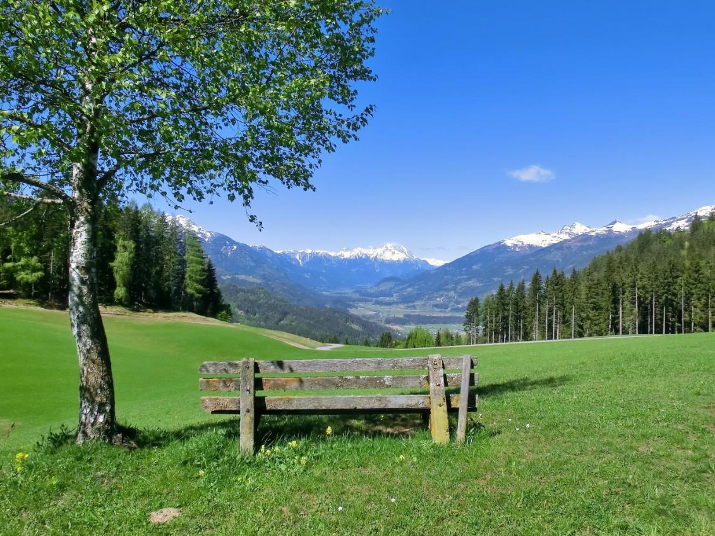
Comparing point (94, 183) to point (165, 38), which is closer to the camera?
point (165, 38)

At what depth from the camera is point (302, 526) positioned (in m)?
5.07

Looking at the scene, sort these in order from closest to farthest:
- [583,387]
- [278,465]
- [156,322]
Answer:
[278,465]
[583,387]
[156,322]

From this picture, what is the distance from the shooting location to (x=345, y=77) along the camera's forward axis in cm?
1000

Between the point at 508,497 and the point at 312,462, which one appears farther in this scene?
the point at 312,462

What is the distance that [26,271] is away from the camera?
56992 millimetres

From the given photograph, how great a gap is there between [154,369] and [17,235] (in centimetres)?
3027

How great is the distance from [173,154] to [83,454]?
18.5 ft

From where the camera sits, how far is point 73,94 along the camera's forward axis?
24.5 feet

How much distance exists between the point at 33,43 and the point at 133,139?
223 centimetres

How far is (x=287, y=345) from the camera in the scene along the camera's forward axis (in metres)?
56.1

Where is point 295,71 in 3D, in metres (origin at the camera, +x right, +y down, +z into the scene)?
(-1.30, -4.11, 8.40)

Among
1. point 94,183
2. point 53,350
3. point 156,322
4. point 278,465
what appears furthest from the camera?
point 156,322

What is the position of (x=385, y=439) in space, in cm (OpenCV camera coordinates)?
(54, 329, 765)

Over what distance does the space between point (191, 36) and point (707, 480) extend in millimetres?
10988

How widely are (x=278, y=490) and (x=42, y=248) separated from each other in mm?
9432

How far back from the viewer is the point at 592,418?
29.8 ft

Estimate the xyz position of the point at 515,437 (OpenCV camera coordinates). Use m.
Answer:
(3.13, 3.35, 7.82)

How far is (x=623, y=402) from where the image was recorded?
34.9ft

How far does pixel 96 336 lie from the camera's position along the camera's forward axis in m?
8.00

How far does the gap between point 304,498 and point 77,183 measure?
7240mm

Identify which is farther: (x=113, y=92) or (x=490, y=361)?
(x=490, y=361)

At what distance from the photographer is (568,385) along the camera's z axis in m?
14.6
